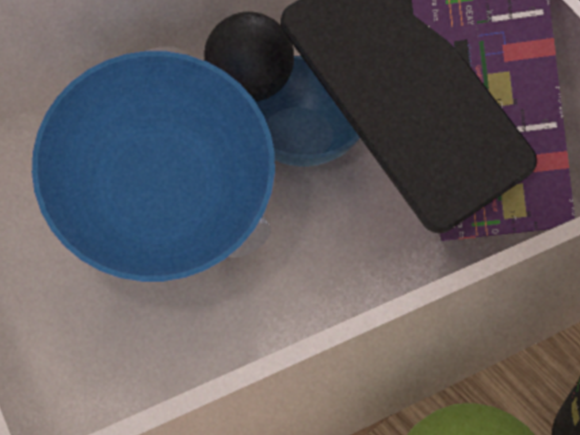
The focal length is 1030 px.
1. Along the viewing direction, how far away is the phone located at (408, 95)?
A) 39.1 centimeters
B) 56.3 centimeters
B)
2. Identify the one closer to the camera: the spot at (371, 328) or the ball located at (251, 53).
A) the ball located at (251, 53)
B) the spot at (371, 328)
B)
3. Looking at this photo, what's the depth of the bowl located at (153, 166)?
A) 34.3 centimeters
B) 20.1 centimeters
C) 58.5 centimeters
C)
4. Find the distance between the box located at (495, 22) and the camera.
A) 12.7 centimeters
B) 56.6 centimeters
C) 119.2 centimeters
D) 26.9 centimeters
B)
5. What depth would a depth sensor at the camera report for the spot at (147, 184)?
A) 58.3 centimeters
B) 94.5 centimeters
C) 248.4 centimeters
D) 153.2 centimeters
A)
